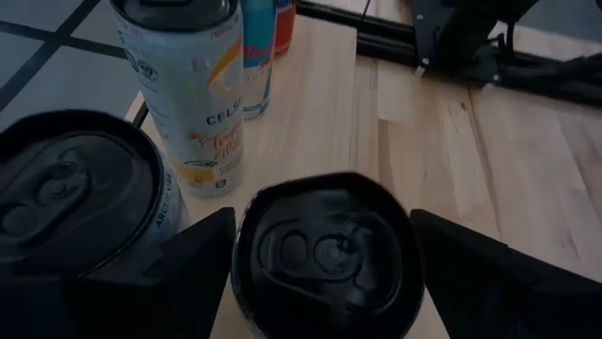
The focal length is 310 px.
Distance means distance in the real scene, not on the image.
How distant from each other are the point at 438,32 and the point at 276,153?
1.129 ft

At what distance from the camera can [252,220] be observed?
0.096 m

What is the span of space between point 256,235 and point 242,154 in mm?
149

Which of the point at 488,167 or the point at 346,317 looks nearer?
the point at 346,317

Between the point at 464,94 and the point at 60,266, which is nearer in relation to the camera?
the point at 60,266

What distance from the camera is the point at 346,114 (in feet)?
1.059

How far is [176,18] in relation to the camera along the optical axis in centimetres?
12.4

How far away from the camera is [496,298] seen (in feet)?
0.228

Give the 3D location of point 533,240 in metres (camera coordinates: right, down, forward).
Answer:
(0.255, 0.075, 0.333)

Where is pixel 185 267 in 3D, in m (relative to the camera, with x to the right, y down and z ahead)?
(-0.026, 0.021, 0.066)

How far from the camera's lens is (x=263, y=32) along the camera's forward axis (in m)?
0.225

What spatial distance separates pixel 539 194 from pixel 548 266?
14.97 inches

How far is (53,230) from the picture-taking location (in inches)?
2.98

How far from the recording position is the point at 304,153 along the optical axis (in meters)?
0.288

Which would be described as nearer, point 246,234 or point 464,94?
point 246,234

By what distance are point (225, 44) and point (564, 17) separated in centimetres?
78.8

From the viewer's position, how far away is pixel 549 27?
0.584 meters

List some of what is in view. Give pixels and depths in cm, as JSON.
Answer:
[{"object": "dark-topped canned beverage", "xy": [324, 254], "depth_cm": 9.4}, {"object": "dark-topped can", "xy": [66, 189], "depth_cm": 8.0}, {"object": "pale wooden shelf", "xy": [310, 123], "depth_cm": 30.8}]
